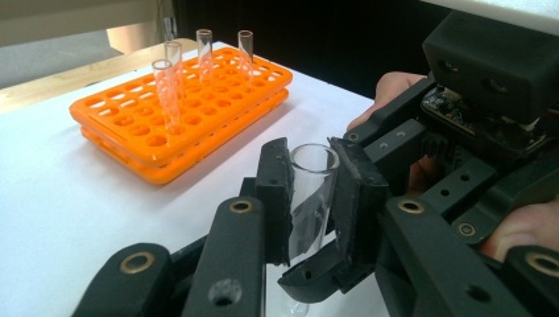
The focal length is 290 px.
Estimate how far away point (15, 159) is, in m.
0.280
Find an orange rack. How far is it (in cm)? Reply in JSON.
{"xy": [119, 115], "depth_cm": 27.4}
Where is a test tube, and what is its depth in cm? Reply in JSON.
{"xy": [202, 33], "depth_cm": 28.1}
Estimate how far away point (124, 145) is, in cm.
24.8
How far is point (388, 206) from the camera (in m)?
0.071
